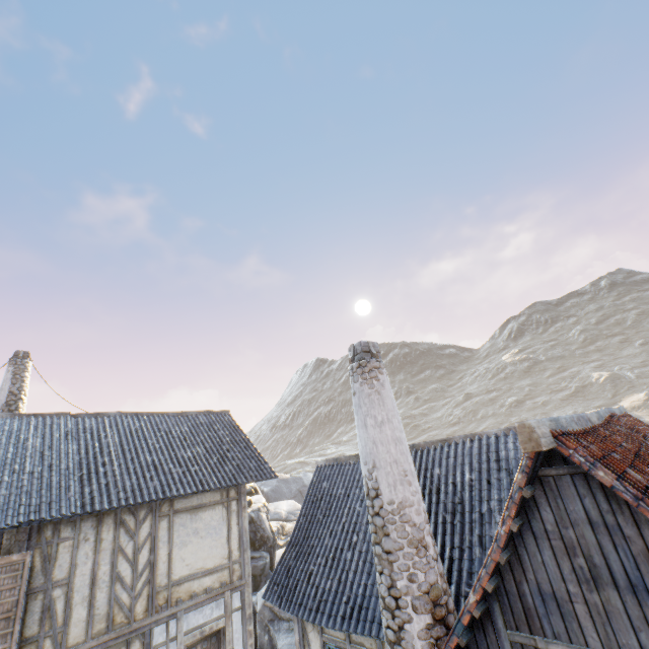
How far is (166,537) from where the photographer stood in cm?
929

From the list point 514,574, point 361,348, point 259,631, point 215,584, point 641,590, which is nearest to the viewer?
point 641,590

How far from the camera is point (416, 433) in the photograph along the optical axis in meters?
62.2

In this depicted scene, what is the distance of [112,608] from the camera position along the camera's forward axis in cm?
798

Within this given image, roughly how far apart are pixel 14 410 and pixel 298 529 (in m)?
12.0

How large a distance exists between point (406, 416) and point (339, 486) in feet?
220

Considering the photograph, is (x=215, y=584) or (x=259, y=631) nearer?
(x=215, y=584)

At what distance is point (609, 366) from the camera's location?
56000mm

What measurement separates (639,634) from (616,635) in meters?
0.21

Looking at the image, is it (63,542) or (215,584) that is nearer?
(63,542)

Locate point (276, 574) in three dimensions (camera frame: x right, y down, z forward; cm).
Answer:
(-126, 654, 849)

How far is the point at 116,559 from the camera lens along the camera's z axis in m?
8.38

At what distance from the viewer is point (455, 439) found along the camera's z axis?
7723mm

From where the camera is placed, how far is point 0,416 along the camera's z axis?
32.8 ft

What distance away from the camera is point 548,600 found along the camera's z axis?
3.87m

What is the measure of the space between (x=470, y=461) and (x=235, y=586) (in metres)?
8.25

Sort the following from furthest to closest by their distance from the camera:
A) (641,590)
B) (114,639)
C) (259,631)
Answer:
(259,631)
(114,639)
(641,590)

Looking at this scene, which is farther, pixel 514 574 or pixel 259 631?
pixel 259 631

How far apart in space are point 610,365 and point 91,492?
7354 cm

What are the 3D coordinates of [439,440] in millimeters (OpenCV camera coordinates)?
(2843, 2868, 8016)

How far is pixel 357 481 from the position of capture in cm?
911

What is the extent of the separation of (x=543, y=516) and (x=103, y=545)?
9995 mm

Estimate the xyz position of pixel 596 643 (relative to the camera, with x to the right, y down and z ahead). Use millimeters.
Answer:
(2948, 3453, 3514)
